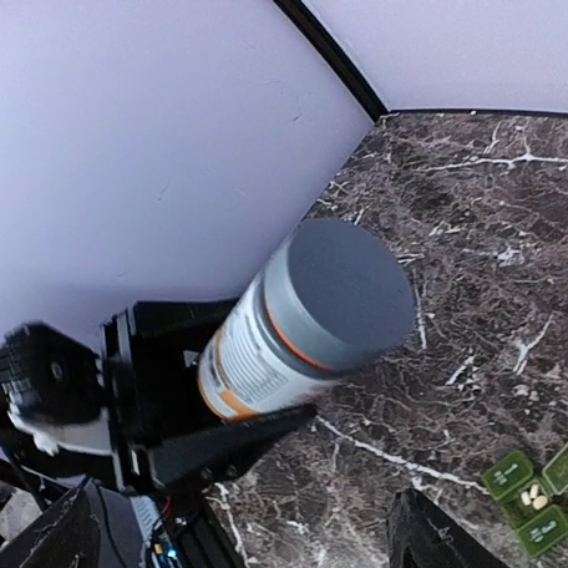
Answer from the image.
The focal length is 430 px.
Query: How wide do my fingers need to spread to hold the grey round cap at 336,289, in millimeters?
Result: 47 mm.
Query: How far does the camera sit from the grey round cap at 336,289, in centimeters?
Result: 13.2 cm.
